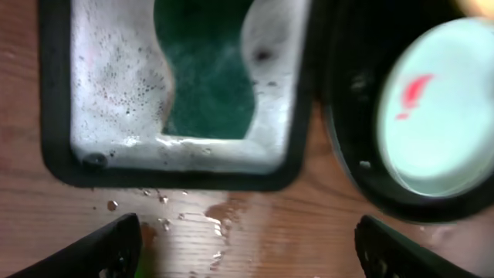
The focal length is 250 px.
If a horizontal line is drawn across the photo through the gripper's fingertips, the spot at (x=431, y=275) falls below it.
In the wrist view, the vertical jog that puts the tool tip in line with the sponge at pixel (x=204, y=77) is 3.2 cm up.
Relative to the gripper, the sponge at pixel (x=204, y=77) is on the left.
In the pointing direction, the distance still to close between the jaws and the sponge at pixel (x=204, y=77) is 11.6 cm.
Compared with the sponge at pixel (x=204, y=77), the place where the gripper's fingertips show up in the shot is lower.
